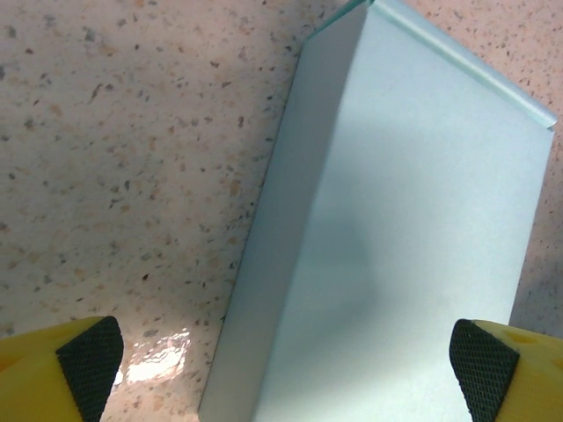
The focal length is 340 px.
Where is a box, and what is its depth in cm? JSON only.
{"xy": [396, 238], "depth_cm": 11.1}
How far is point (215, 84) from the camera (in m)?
0.12
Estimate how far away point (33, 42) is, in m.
0.10
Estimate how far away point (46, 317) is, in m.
0.10
